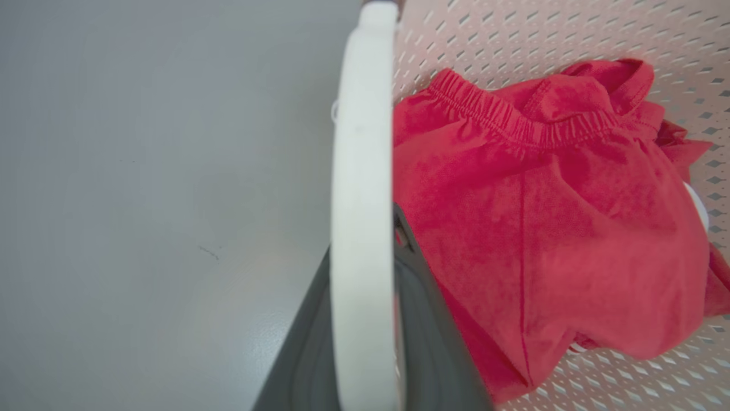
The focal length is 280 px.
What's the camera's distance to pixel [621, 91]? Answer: 17.0 centimetres
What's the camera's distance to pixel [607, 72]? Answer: 17.5 centimetres
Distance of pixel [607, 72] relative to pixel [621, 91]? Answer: 1.6 centimetres
